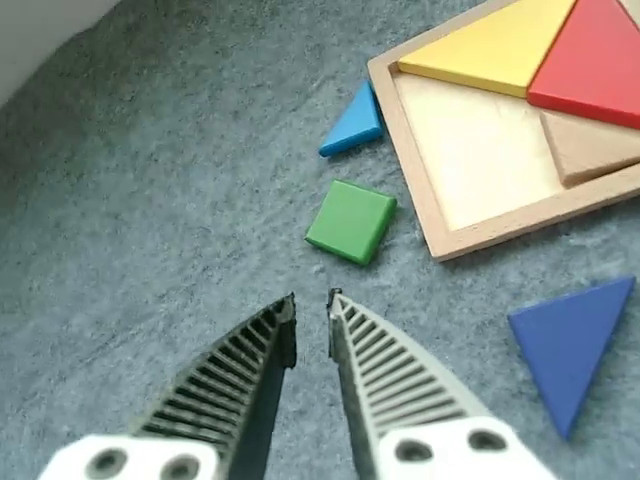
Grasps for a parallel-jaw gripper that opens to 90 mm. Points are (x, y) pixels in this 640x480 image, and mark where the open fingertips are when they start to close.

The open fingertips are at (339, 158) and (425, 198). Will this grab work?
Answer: No

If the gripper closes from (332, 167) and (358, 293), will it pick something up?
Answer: Yes

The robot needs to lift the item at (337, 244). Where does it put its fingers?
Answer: [[307, 208], [407, 243]]

